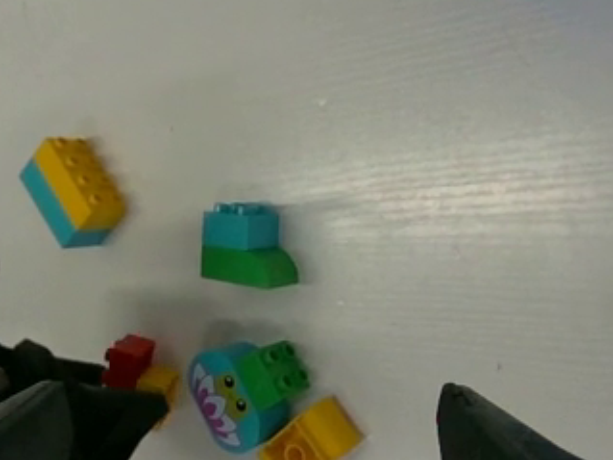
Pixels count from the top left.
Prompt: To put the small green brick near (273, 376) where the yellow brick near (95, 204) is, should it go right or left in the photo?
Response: left

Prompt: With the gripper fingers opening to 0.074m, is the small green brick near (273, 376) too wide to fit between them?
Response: no

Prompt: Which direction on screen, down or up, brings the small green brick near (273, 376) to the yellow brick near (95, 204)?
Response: up

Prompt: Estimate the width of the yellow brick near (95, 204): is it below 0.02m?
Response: no

